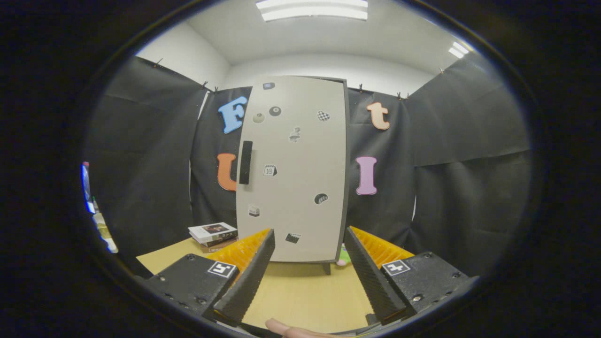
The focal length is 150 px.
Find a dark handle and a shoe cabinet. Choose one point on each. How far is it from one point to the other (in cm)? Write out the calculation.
Dark handle: at (245, 162), depth ~ 48.0 cm
Shoe cabinet: at (293, 169), depth ~ 50.0 cm
Offset across the image ~ 16.2 cm
Depth offset = 50.0 - 48.0 = 2.0 cm
Distance = sqrt(offset across the image**2 + depth offset**2) = sqrt(16.2**2 + 2.0**2) = 16.3 cm
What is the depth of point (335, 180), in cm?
49.9
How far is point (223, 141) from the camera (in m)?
1.023
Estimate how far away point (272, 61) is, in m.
1.505
